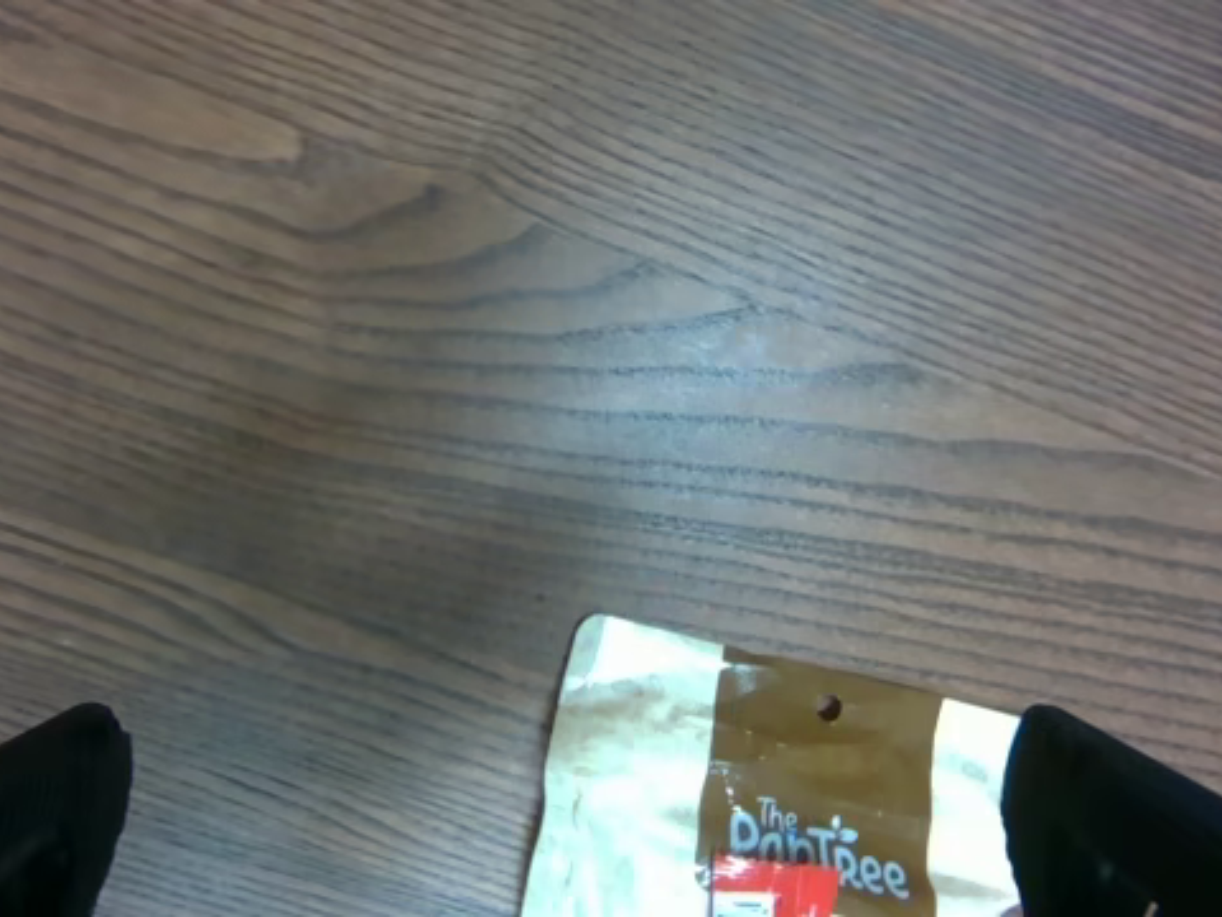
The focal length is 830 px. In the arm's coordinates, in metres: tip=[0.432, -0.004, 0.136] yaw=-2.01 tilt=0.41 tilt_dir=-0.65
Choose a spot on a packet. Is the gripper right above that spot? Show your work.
Packet: pixel (731, 752)
Spot straight below the gripper: (508, 547)
Error right in the picture ≈ 0.066 m
Error up in the picture ≈ -0.062 m
Picture right, in the arm's axes = (cos(yaw), sin(yaw)) = (cos(-2.01), sin(-2.01)) = (-0.425, -0.905)
Picture up, in the arm's axes = (-sin(yaw), cos(yaw)) = (0.905, -0.425)
Move = error right × picture right + error up × picture up = 0.066 × (-0.425, -0.905) + (-0.062) × (0.905, -0.425) = (-0.084, -0.033) m
Goal = tip + move = (0.432, -0.004) + (-0.084, -0.033) = (0.348, -0.037) m
Length of the move = √((-0.084)² + (-0.033)²) = 0.090 m
Lined up (within 0.02 m)? 0.090 ≥ 0.02, so no
